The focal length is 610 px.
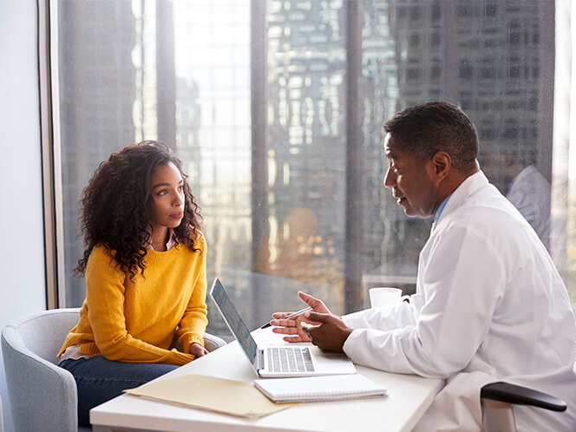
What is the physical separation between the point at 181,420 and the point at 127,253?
3.21 ft

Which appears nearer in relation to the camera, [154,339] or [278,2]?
[154,339]

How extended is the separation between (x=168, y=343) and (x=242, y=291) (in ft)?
2.90

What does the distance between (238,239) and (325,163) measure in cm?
60

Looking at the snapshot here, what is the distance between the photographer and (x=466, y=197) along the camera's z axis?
5.54ft

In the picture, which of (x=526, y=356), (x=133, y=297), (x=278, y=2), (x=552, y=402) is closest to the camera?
(x=552, y=402)

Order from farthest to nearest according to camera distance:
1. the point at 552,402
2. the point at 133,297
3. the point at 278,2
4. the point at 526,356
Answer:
the point at 278,2 > the point at 133,297 > the point at 526,356 > the point at 552,402

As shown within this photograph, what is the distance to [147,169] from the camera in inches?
86.9

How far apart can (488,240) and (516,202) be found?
133 cm

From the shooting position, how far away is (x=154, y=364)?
6.57 feet

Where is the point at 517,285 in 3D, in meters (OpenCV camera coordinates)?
(0.56, 0.17, 1.50)

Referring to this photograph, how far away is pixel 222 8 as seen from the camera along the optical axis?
10.1 ft

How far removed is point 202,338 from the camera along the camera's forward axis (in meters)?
2.26

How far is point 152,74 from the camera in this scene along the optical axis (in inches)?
125

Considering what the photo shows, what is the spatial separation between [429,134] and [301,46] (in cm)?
140

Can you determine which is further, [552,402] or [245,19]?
[245,19]

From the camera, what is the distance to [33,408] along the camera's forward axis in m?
1.90

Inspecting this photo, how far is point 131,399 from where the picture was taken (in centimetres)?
132

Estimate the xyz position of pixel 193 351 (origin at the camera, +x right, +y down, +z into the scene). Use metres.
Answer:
(-0.34, 0.48, 2.17)

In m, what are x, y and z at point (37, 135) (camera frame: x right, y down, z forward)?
(-1.32, -0.42, 3.20)

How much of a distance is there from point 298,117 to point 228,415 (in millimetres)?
1969

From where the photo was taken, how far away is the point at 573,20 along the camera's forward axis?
261 centimetres
